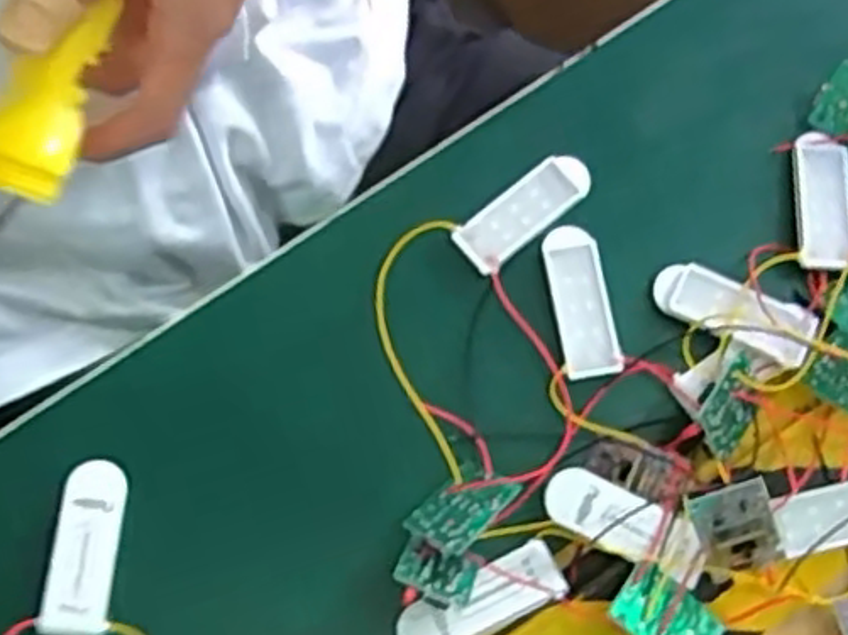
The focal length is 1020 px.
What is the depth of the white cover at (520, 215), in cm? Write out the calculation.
Edge pixels: (466, 260), (581, 161)
Physical size ~ 5.8 cm
Size in pixels = sqrt((581 - 466)**2 + (260 - 161)**2) = 152 px
Distance = focal length * physical size / size in pixels = 1020 * 5.8 / 152 = 38.9 cm
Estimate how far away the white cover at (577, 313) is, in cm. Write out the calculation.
Edge pixels: (566, 225), (596, 379)
Physical size ~ 5.8 cm
Size in pixels = sqrt((596 - 566)**2 + (379 - 225)**2) = 157 px
Distance = focal length * physical size / size in pixels = 1020 * 5.8 / 157 = 37.7 cm
